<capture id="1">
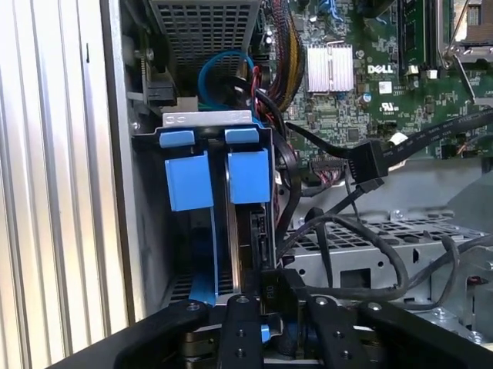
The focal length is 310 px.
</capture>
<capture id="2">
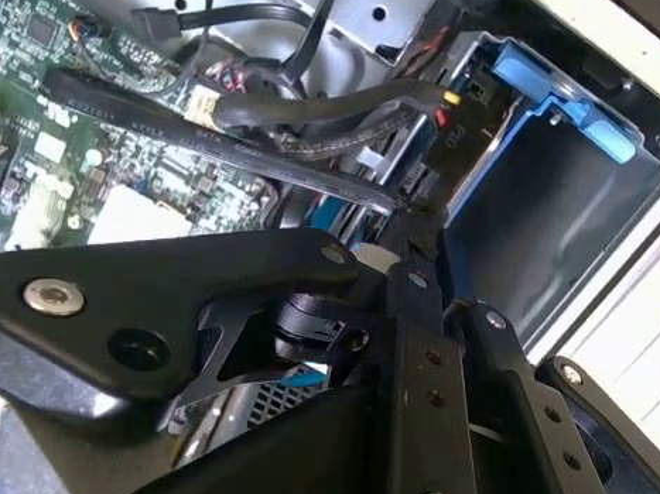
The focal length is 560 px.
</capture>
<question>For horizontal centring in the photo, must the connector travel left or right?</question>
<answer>Right.</answer>
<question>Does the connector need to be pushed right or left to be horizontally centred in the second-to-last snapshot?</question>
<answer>Left.</answer>
